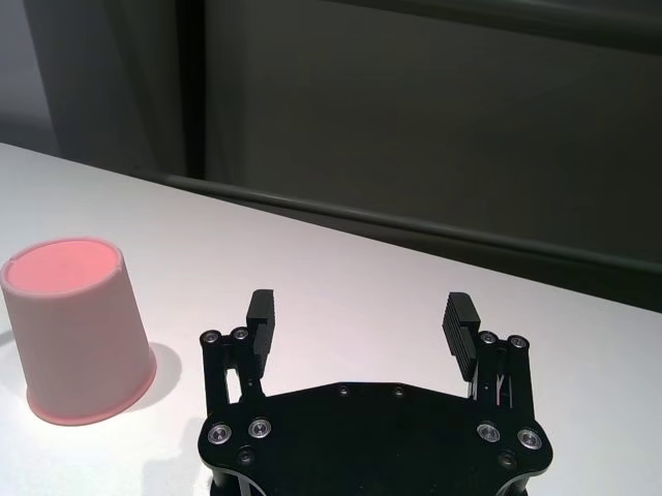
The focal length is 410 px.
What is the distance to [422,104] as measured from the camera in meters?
0.775

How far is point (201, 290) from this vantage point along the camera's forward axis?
0.326 meters

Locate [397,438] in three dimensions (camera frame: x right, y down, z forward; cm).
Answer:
(1.6, 4.8, 10.4)

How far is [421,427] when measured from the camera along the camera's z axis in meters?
0.107

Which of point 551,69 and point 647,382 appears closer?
point 647,382

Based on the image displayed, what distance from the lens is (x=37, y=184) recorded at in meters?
0.430

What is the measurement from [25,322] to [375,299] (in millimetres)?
243

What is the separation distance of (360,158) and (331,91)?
0.478 ft

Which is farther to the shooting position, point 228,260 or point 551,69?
point 551,69

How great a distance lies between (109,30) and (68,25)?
8.6 centimetres

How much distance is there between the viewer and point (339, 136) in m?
0.835

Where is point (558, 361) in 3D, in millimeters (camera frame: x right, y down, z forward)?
(176, 85, 317)

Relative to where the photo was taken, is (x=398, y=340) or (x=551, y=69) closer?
(x=398, y=340)

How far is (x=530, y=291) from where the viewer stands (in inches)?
15.39

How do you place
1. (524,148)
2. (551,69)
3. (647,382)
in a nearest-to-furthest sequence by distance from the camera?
(647,382) → (551,69) → (524,148)

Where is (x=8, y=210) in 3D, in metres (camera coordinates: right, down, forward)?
(-0.307, -0.040, 0.382)

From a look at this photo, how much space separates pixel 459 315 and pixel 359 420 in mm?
75

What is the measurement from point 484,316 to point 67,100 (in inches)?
23.32

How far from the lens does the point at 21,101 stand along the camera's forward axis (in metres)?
0.523

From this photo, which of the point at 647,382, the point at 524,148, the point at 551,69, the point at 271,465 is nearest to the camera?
the point at 271,465

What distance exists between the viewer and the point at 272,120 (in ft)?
2.758

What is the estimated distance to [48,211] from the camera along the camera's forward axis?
1.279 ft

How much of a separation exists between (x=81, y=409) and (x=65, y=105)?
19.32 inches
